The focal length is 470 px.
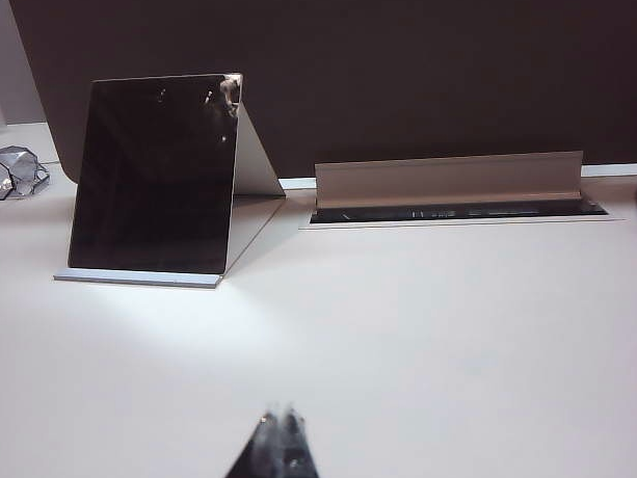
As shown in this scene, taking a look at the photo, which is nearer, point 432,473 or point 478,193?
point 432,473

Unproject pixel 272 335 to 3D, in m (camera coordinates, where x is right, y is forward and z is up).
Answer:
(-0.040, 0.410, -0.083)

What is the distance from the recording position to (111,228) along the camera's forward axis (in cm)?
54.9

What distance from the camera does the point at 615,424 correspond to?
0.969 ft

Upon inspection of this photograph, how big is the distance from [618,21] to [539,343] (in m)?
0.445

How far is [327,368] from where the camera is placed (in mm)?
365

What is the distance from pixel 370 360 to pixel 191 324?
17.1cm

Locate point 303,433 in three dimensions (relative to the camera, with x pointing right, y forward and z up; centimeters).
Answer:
(-0.9, 30.9, -12.7)

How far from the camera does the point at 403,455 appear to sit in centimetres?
28.8

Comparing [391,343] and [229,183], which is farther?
[229,183]

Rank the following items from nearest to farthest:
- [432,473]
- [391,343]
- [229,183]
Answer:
[432,473] → [391,343] → [229,183]

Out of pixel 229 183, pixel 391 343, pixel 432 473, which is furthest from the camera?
pixel 229 183

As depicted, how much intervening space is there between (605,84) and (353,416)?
553 mm

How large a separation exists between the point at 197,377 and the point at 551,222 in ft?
1.452

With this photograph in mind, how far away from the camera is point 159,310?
46.3cm

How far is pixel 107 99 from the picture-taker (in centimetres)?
57.7

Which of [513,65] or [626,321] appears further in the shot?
[513,65]

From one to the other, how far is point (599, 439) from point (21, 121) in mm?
1767

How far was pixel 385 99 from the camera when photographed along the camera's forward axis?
25.62 inches

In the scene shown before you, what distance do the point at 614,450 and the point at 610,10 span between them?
526 mm

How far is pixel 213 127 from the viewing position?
0.543 metres

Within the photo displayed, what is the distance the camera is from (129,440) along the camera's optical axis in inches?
12.50

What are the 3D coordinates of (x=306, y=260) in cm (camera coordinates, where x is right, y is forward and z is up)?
(-1.4, 53.3, -2.4)
